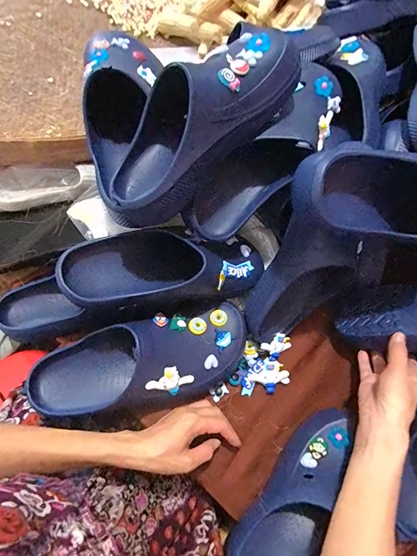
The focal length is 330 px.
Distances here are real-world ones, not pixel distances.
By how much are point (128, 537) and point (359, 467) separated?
296 mm

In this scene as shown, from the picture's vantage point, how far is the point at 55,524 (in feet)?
0.954

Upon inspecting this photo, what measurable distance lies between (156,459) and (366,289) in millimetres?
386

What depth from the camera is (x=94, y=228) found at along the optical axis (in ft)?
1.520

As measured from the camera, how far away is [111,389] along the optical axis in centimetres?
46.0

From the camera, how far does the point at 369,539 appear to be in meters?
0.318

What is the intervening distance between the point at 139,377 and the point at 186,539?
265mm

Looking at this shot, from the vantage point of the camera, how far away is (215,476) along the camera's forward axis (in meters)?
0.451

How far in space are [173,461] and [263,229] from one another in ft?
1.187

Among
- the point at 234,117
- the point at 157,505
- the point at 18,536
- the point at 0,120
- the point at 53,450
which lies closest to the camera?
the point at 18,536

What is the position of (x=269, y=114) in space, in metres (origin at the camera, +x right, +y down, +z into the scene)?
(0.071, -0.190, 0.383)

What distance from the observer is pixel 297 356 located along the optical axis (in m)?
0.519

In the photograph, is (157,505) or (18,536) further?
(157,505)

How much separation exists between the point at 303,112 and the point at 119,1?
60.0cm

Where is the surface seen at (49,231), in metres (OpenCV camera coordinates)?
(-0.250, -0.074, 0.521)

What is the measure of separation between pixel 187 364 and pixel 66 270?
0.642 feet

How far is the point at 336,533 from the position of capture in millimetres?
336

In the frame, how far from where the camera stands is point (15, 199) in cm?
53.1

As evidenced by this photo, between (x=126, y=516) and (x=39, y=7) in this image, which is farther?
(x=39, y=7)

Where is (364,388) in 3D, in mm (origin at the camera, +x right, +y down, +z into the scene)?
(204, 144, 435)

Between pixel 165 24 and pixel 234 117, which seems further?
pixel 165 24

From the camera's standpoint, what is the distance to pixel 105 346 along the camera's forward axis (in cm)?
48.0

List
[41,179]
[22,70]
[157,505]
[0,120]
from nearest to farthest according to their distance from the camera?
[157,505] < [41,179] < [0,120] < [22,70]
